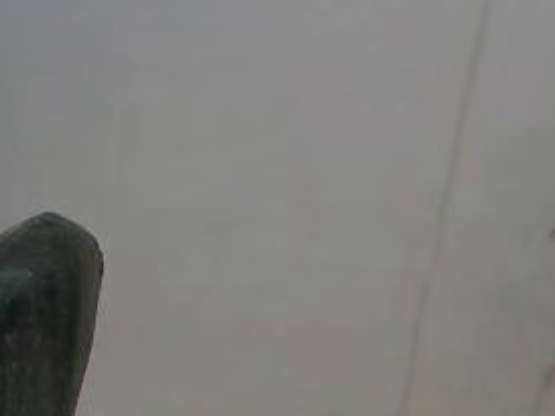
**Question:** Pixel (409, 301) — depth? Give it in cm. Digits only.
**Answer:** 96.4

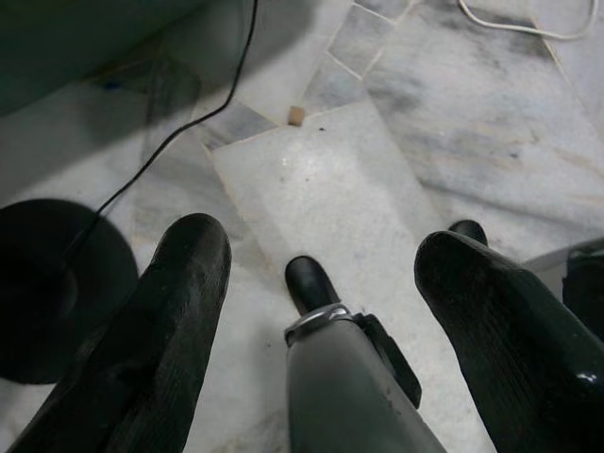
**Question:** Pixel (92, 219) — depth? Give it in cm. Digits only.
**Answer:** 61.1

